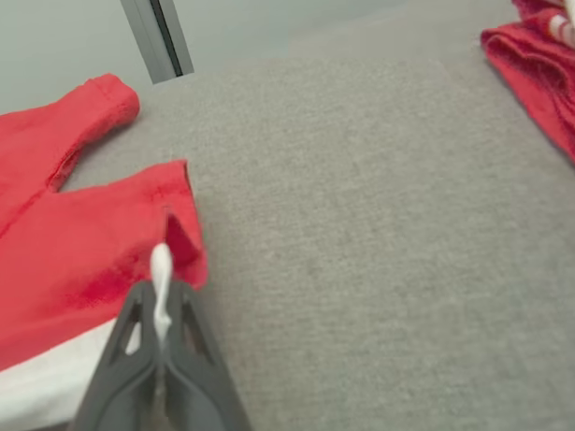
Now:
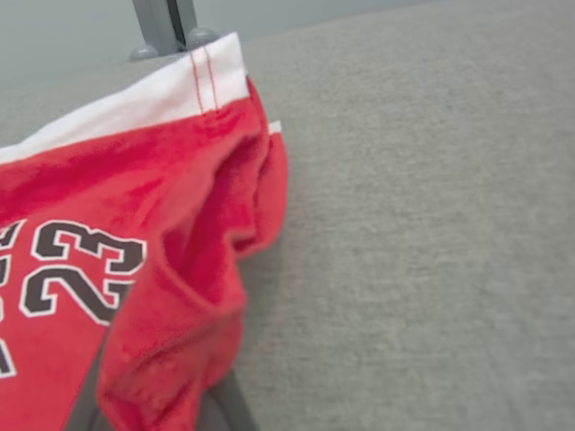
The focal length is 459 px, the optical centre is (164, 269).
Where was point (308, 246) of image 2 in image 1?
[258, 134]
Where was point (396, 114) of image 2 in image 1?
[312, 73]
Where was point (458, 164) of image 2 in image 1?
[343, 87]
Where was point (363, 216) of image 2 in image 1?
[289, 117]
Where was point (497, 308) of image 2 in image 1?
[354, 136]
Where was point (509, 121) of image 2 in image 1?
[374, 64]
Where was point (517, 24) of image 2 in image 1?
[392, 20]
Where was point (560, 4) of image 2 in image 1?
[421, 4]
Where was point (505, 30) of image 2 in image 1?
[383, 24]
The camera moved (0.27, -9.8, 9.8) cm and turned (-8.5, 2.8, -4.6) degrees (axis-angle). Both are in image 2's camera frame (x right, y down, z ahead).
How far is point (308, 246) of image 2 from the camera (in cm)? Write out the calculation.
Same point in image 1: (258, 134)
Lens distortion: small
With the camera's turn undone = (258, 134) rotated by (8.5, -2.8, 4.6) degrees = (253, 66)
Disparity in y = 66 - 246 = -180 px
Pixels from centre = 66 - 269 = -203 px
Depth = (focal length · move down - pixels from centre · move ahead) / disparity = (459 · (-9.8) - (-203) · 9.8) / (-180) = (-4498.2 - (-1989.4)) / (-180) = -2508.8 / (-180) = 13.9 cm
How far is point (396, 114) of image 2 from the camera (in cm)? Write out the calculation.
Same point in image 1: (312, 73)
Lens distortion: small
With the camera's turn undone = (312, 73) rotated by (8.5, -2.8, 4.6) degrees = (317, 3)
Disparity in y = 3 - 114 = -111 px
Pixels from centre = 3 - 269 = -266 px
Depth = (focal length · move down - pixels from centre · move ahead) / disparity = (459 · (-9.8) - (-266) · 9.8) / (-111) = (-4498.2 - (-2606.8)) / (-111) = -1891.4 / (-111) = 17.0 cm
